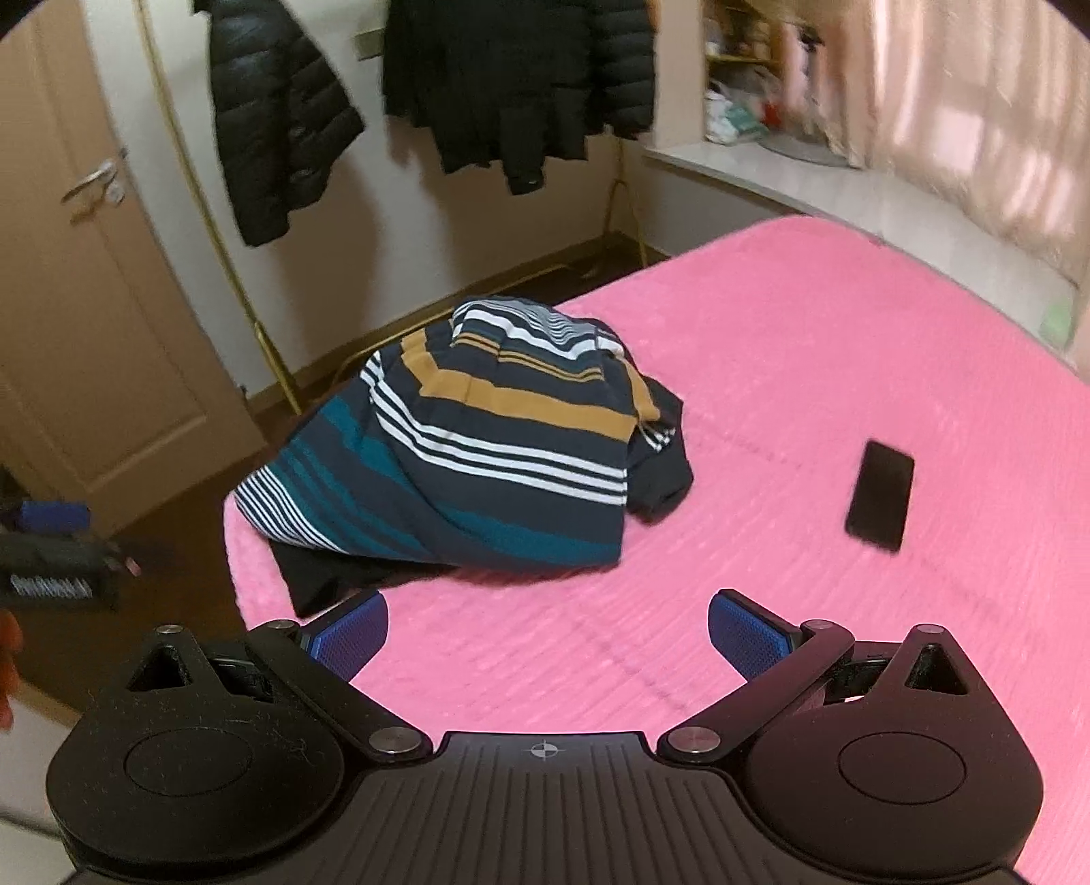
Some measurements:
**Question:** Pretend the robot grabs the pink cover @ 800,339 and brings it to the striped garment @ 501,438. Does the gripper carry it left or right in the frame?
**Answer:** Left.

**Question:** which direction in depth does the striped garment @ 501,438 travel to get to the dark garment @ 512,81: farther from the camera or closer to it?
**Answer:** Farther.

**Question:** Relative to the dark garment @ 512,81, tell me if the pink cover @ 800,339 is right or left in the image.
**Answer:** Right.

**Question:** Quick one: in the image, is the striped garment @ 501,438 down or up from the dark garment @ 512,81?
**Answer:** Down.

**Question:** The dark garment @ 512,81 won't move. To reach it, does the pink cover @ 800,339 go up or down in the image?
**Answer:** Up.

